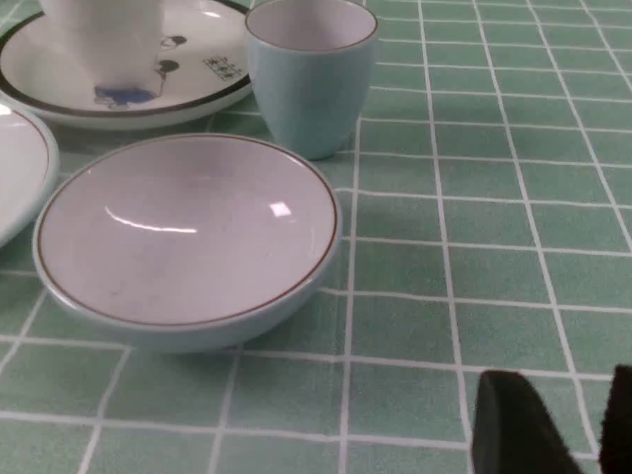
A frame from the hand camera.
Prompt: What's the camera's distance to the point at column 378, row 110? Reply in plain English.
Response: Looking through the camera, the point at column 378, row 110 is about 432 mm away.

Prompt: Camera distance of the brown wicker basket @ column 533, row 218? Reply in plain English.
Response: I can't tell, because I don't see any brown wicker basket.

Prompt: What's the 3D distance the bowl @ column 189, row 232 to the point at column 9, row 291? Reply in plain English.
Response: The real-world distance between the bowl @ column 189, row 232 and the point at column 9, row 291 is approximately 88 mm.

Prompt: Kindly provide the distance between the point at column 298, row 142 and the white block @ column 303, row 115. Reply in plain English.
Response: I'd need a view that shows the white block, and this one doesn't.

